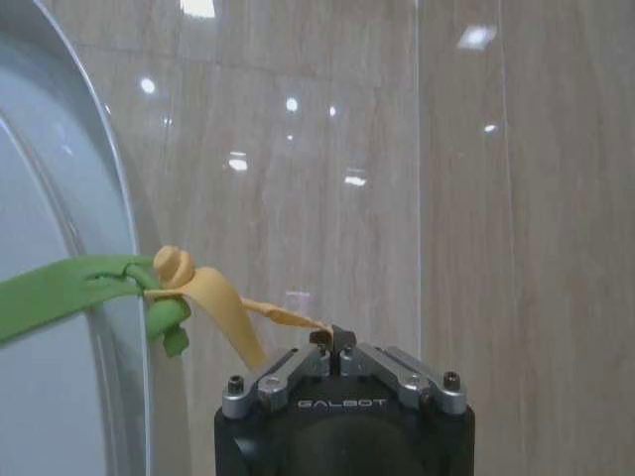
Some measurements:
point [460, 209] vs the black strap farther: no black strap visible
the yellow strap camera distance (centimetres): 15
